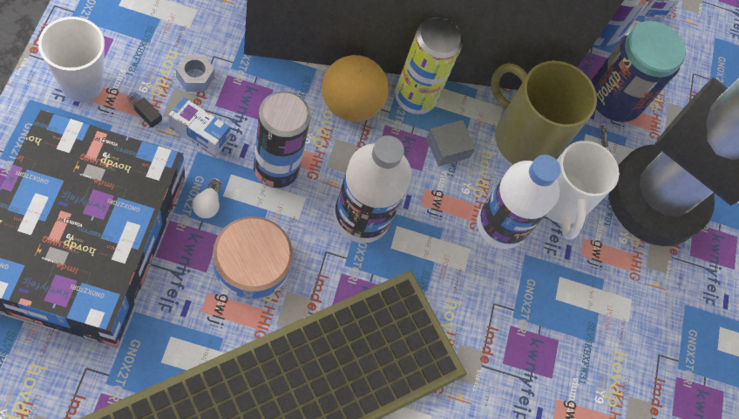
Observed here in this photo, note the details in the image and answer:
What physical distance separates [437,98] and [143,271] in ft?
1.304

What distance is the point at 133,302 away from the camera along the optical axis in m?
0.925

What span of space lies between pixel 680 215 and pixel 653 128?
141mm

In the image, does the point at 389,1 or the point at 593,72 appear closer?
the point at 389,1

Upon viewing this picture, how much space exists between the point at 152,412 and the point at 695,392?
0.597m

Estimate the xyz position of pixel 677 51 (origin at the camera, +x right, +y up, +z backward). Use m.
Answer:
(0.360, 0.185, -1.032)

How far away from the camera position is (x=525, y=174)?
3.022ft

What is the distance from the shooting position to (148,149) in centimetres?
94.0

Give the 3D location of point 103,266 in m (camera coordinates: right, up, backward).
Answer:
(-0.266, -0.057, -0.882)

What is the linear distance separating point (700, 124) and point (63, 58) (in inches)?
27.52

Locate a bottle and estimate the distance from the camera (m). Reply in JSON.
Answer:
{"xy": [372, 189], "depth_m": 0.890}

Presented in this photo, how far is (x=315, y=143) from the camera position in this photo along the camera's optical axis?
1.044 metres

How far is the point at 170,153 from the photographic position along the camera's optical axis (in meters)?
0.942

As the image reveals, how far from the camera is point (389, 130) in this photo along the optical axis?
1067mm

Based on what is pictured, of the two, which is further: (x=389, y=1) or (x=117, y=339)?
(x=389, y=1)

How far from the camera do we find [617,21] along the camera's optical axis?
111.3cm

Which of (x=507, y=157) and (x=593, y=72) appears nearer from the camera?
(x=507, y=157)

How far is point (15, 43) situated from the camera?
80.16 inches
